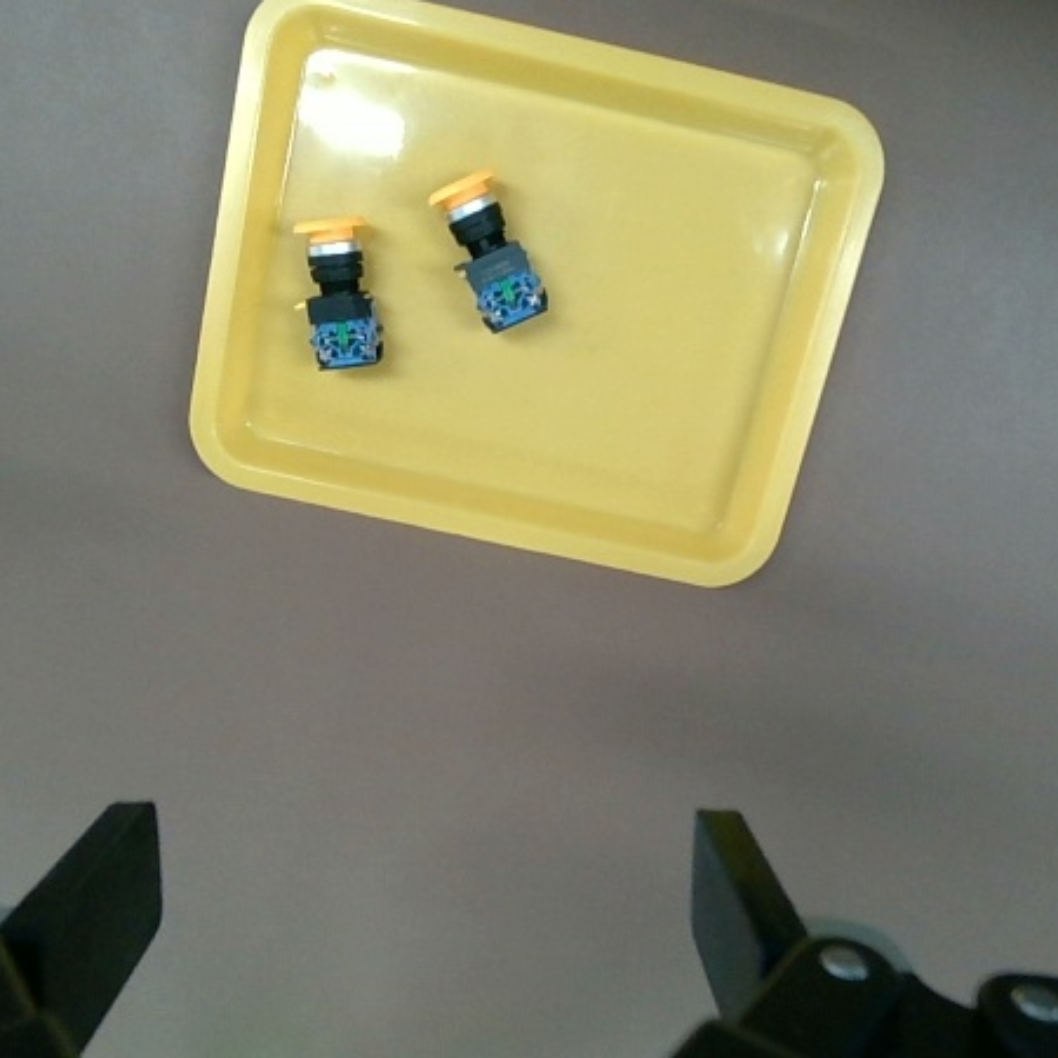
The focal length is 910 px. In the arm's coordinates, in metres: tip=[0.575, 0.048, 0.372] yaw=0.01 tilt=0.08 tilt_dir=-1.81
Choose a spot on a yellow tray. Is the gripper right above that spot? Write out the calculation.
Yellow tray: pixel (690, 205)
Spot straight below the gripper: (482, 476)
Error right in the picture ≈ 0.115 m
Error up in the picture ≈ 0.149 m
Picture right, in the arm's axes = (cos(yaw), sin(yaw)) = (cos(0.01), sin(0.01)) = (1.000, 0.010)
Picture up, in the arm's axes = (-sin(yaw), cos(yaw)) = (-0.010, 1.000)
Move = error right × picture right + error up × picture up = 0.115 × (1.000, 0.010) + 0.149 × (-0.010, 1.000) = (0.114, 0.150) m
Goal = tip + move = (0.575, 0.048) + (0.114, 0.150) = (0.689, 0.198) m
Distance to move = √(0.114² + 0.150²) = 0.188 m
Lined up (within 0.02 m)? 0.188 ≥ 0.02, so no
